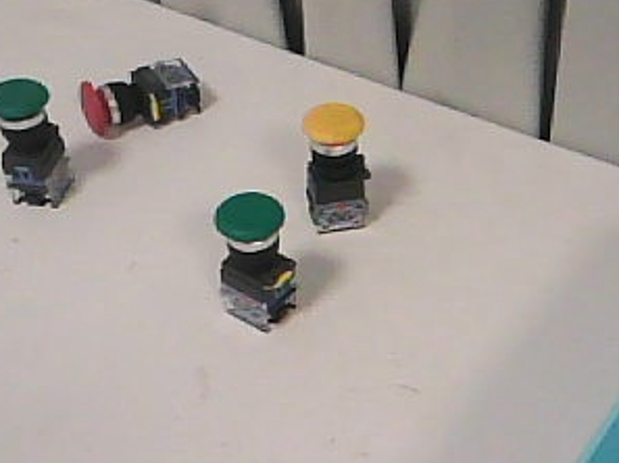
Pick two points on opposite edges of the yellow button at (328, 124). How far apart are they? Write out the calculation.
Physical size ~ 3.7 cm
Endpoints: (303, 124), (363, 124)
Size in the image = 363 - 303 = 60 px
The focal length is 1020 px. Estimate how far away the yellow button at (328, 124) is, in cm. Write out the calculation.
Distance from the camera = focal length * physical size / size in the image = 1020 * 3.7 / 60 = 62.9 cm
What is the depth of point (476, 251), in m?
0.66
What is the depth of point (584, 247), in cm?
66.7
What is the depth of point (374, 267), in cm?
64.6
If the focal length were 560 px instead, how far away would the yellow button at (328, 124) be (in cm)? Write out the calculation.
Distance from the camera = focal length * physical size / size in the image = 560 * 3.7 / 60 = 34.5 cm
